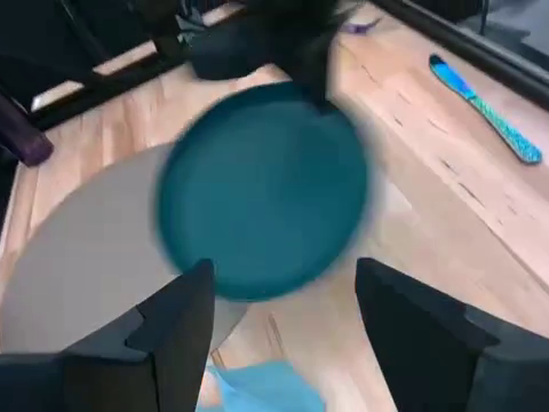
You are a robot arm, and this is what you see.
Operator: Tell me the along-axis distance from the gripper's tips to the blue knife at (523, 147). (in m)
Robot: 0.286m
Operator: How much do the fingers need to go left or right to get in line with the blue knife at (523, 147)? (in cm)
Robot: Right: 27.3cm
